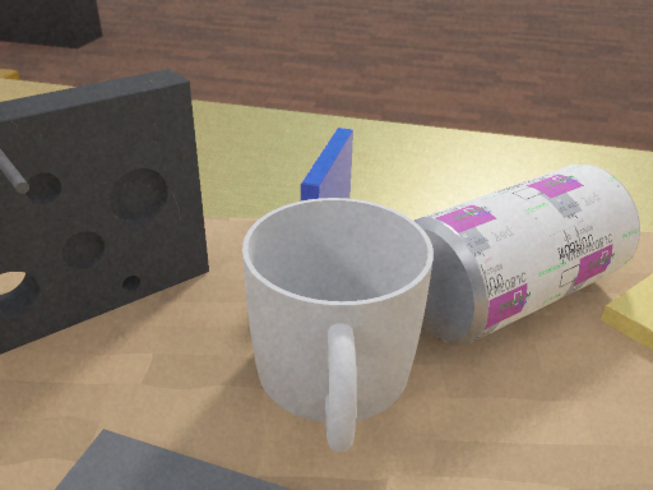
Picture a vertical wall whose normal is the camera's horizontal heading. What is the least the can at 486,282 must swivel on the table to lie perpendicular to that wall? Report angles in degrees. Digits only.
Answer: 56
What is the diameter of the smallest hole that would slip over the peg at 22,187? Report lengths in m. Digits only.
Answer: 0.005
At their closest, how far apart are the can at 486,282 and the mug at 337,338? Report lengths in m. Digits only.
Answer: 0.011
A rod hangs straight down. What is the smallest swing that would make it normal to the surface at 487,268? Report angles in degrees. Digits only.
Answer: 49
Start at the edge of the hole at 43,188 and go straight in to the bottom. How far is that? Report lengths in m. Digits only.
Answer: 0.006
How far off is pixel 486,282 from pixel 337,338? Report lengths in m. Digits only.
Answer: 0.086
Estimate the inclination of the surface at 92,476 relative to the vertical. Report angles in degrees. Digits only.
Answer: 90
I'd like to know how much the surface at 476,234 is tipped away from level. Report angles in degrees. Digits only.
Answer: 19
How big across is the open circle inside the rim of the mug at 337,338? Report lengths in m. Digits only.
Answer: 0.077
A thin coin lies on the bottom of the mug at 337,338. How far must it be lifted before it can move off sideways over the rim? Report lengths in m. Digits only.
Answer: 0.061
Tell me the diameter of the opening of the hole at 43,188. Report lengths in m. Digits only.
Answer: 0.016
